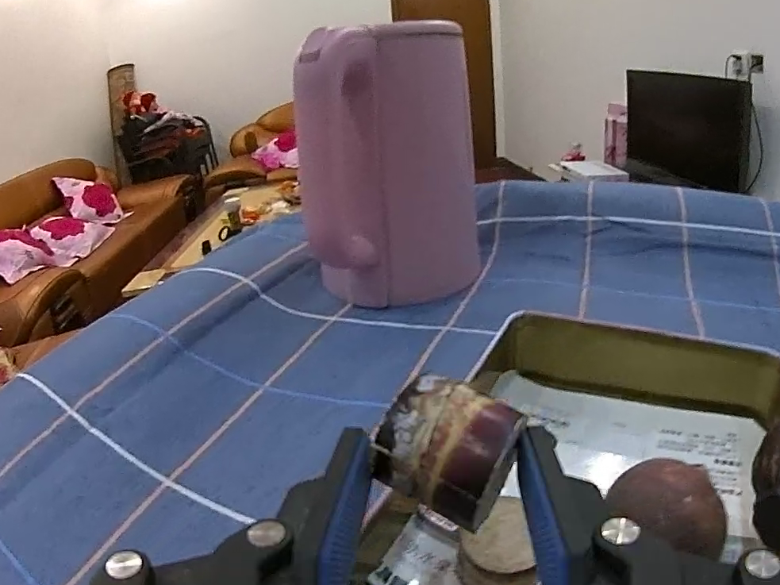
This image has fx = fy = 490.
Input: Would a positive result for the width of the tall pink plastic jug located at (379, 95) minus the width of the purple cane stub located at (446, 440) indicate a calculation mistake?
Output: No.
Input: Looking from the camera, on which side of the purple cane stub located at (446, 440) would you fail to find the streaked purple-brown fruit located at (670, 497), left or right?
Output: Left.
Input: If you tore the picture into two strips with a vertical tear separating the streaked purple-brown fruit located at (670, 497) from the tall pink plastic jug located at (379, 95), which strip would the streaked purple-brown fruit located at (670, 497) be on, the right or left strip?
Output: Right.
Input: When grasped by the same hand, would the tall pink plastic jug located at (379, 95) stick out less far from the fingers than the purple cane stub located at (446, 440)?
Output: No.
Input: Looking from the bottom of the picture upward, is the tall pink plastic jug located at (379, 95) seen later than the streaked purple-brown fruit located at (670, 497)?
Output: Yes.
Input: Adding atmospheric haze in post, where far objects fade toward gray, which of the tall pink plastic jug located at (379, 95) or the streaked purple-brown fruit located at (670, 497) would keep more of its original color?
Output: The streaked purple-brown fruit.
